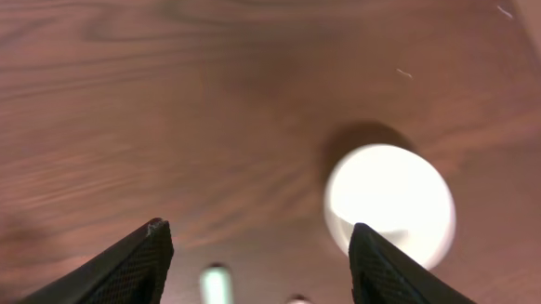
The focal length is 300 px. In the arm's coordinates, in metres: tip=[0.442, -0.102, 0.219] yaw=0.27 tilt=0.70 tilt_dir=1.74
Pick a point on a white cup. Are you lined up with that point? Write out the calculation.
White cup: pixel (388, 192)
Where the gripper would land if lowered straight down: (239, 226)
Gap right in the image: about 0.165 m
Gap up in the image: about 0.036 m
Image right, in the arm's axes = (cos(yaw), sin(yaw)) = (cos(0.27), sin(0.27)) = (0.964, 0.267)
Image up, in the arm's axes = (-sin(yaw), cos(yaw)) = (-0.267, 0.964)
Move = gap right * image right + gap up * image up = 0.165 * (0.964, 0.267) + 0.036 * (-0.267, 0.964) = (0.149, 0.079) m
Goal = tip + move = (0.442, -0.102) + (0.149, 0.079) = (0.591, -0.023) m
Length of the move = sqrt(0.149^2 + 0.079^2) = 0.169 m
Lined up (within 0.02 m)? 0.169 >= 0.02, so no
